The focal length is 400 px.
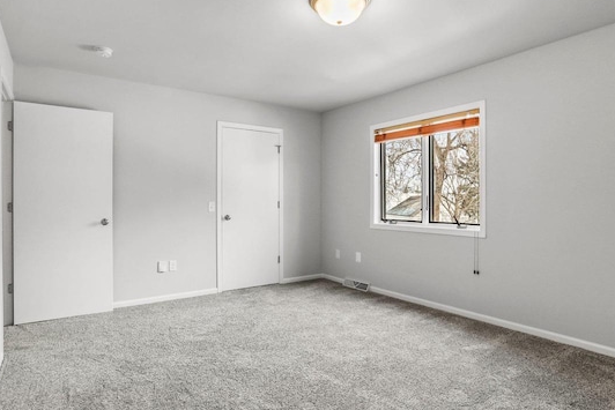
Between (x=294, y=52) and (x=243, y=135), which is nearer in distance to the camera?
(x=294, y=52)

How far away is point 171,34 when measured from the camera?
3.10 m

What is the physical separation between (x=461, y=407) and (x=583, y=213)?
1.86m

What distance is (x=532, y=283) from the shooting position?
343cm

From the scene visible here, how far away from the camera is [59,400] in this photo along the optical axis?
2272 millimetres

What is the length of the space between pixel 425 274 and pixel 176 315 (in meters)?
2.60

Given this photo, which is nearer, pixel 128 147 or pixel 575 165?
pixel 575 165

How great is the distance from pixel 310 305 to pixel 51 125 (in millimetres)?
3113

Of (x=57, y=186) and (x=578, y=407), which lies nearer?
(x=578, y=407)

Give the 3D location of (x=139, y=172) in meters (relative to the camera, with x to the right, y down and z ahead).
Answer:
(-1.83, -0.35, 4.35)

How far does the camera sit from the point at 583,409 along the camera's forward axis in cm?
223

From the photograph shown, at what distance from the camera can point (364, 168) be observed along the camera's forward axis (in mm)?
5094

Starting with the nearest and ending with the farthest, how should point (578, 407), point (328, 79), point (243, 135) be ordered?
1. point (578, 407)
2. point (328, 79)
3. point (243, 135)

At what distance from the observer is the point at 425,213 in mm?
4490

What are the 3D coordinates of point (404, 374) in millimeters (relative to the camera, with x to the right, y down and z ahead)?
(626, 1103, 2642)

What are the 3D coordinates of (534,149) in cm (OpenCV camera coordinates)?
(190, -46, 340)

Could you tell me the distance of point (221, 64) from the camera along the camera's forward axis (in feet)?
12.4

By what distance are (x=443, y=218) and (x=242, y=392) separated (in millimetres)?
2862

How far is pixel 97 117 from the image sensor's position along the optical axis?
13.1 ft

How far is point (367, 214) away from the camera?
16.7ft

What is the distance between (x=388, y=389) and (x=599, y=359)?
1649 millimetres

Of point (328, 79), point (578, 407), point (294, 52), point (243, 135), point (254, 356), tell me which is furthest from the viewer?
point (243, 135)

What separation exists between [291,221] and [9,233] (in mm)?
3161
